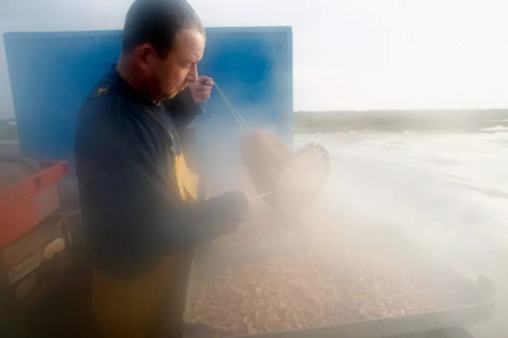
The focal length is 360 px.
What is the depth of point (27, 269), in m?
2.238
